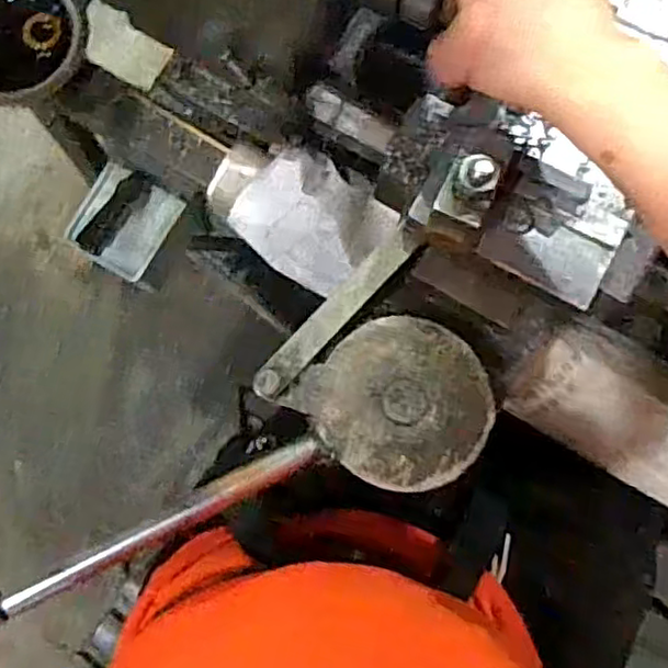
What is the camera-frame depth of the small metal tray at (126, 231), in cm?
68.0
